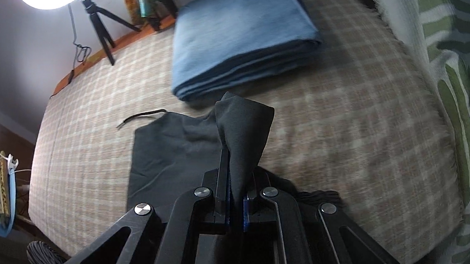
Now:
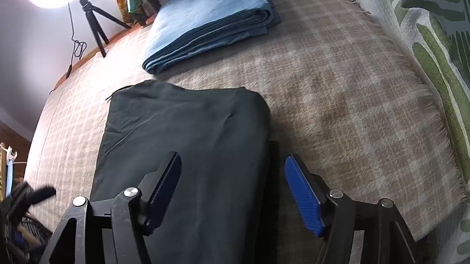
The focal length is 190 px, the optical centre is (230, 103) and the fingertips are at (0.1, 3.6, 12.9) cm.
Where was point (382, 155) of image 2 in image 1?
[409, 193]
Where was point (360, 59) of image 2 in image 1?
[399, 100]
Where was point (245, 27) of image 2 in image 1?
[293, 57]
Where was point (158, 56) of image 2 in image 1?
[193, 82]
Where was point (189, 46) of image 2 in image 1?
[231, 75]
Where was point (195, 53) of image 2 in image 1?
[239, 82]
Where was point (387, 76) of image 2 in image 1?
[419, 119]
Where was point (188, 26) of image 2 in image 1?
[223, 45]
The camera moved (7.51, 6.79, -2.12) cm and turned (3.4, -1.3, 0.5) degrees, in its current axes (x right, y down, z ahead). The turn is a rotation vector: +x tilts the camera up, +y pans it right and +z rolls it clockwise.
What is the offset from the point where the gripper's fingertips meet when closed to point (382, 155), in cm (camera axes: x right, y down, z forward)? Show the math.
In image 1: (409, 193)
Lens distortion: too large to triangulate
Depth by eye ≈ 14.9 cm
Right of the camera ≈ 16.2 cm
Down from the camera ≈ 5.5 cm
Offset = (right, down, depth) - fingertips = (16.2, 5.5, 14.9) - (0.1, 3.6, 12.9) = (16.1, 1.9, 2.0) cm
Between the fingers? no
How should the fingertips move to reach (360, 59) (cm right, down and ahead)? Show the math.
In image 1: (399, 100)
Lens distortion: too large to triangulate
Depth by eye ≈ 21.8 cm
Right of the camera ≈ 18.4 cm
Down from the camera ≈ -6.3 cm
Offset = (right, down, depth) - fingertips = (18.4, -6.3, 21.8) - (0.1, 3.6, 12.9) = (18.3, -9.9, 8.9) cm
Between the fingers? no
